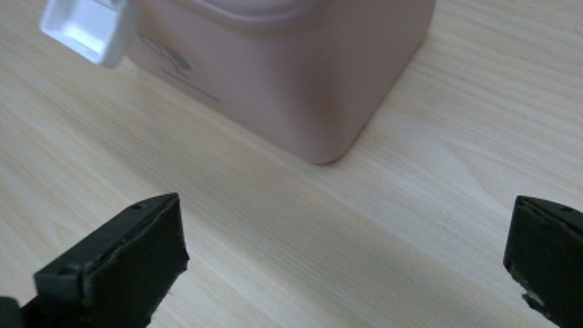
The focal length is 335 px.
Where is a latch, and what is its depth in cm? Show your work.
Position in the image: (88, 25)
Edges: (47, 33), (132, 33)
Apparent span = 132 − 47 = 85 px
True span ≈ 4.0 cm
Depth = focal length × true span ÷ apparent span = 335 × 4.0 ÷ 85 = 15.8 cm
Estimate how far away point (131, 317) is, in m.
0.07
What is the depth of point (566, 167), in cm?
19.7
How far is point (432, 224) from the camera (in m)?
0.20
